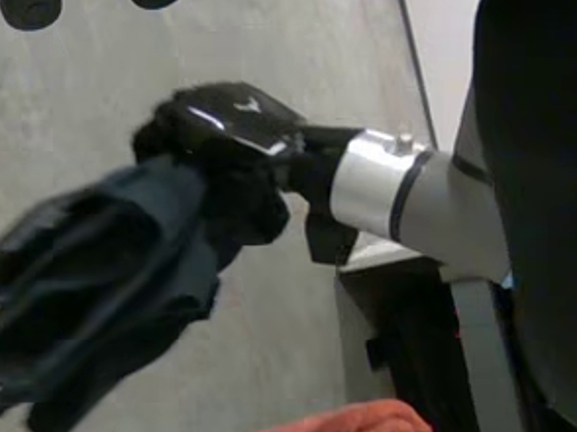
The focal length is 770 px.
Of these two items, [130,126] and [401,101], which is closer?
[130,126]

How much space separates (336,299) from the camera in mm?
1812

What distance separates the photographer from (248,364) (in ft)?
4.547

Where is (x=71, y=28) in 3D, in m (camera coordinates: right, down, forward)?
(-0.318, -0.275, 1.139)

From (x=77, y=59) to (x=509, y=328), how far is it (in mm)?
1136

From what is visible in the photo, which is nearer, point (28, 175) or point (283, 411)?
point (28, 175)

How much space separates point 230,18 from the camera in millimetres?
1627

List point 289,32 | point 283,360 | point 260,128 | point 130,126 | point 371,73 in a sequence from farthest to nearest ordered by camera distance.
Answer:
point 371,73 → point 289,32 → point 283,360 → point 130,126 → point 260,128

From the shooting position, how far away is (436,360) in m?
1.988

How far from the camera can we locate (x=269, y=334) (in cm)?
148.7

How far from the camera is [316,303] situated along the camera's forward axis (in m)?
1.707

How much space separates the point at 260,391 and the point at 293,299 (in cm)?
26.2

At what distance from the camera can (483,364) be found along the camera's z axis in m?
1.768

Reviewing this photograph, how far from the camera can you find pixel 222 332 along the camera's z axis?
1332mm

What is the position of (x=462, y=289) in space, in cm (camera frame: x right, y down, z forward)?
(38.1, 16.7, 177.0)

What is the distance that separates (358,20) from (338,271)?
869 mm

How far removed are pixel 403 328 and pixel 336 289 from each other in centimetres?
28.1

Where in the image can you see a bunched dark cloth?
(91,289)
